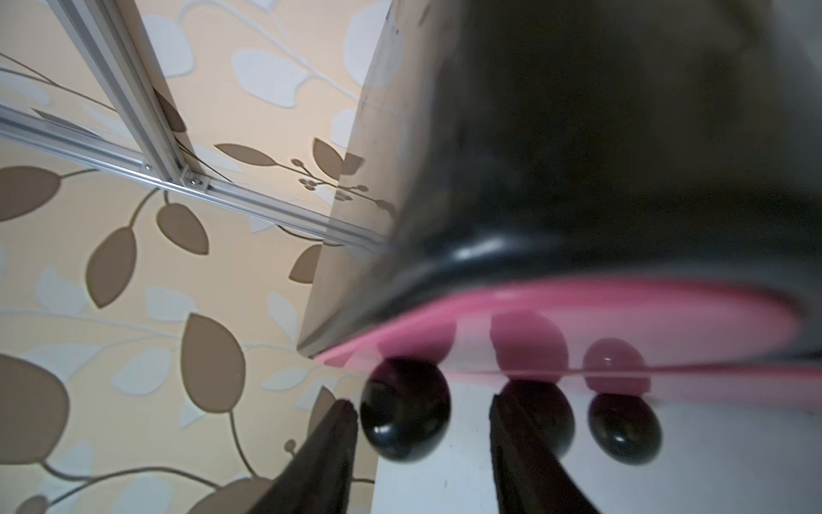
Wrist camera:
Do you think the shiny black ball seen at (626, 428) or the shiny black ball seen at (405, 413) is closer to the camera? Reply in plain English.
Between the shiny black ball seen at (626, 428) and the shiny black ball seen at (405, 413), the one closer to the camera is the shiny black ball seen at (405, 413).
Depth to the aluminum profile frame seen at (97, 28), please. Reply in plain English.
The estimated depth of the aluminum profile frame seen at (97, 28) from the camera is 23.7cm.
